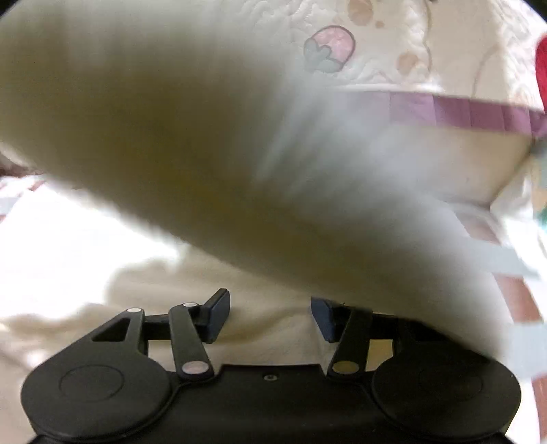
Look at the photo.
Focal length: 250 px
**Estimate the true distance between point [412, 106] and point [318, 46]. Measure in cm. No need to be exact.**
From point [412, 106] to point [318, 46] it is 15 centimeters.

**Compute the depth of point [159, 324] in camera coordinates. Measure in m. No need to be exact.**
Looking through the camera, point [159, 324] is about 0.08 meters away.

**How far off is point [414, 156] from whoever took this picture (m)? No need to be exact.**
Point [414, 156] appears at a camera distance of 0.32 meters.

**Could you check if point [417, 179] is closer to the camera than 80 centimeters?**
yes

